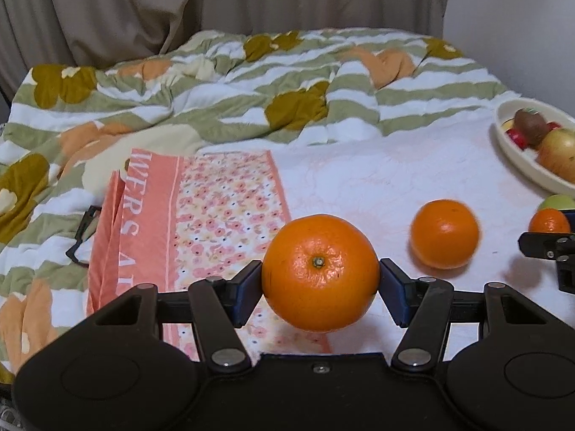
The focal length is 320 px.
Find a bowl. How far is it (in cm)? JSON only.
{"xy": [522, 158], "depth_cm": 29.6}
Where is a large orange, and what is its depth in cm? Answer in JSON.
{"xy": [320, 265], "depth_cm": 12.8}
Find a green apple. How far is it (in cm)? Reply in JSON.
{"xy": [562, 202], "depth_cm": 23.2}
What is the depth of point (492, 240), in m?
0.262
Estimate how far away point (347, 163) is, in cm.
33.3
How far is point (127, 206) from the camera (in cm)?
28.0
